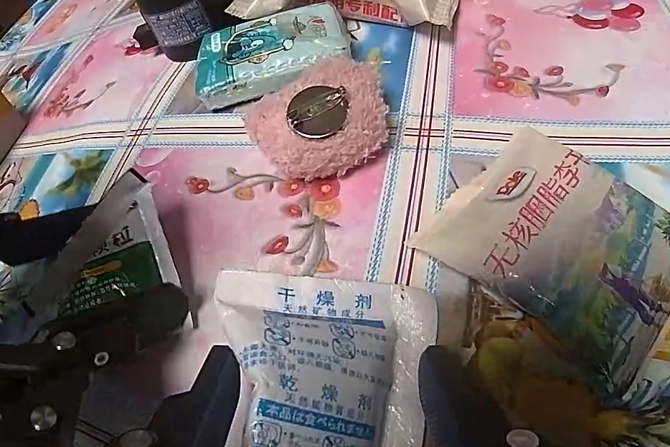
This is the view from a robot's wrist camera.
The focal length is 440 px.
[request] Suppose a haze effect is added that grows stronger toward the bottom of the picture; which of the teal tissue pack or the pink fuzzy pouch looks hazier?
A) the teal tissue pack B) the pink fuzzy pouch
[reply] B)
[request] If this photo were flipped top-to-bottom, on which side would the patterned cloth at 586,35 appear, left or right?
A) left B) right
[reply] B)
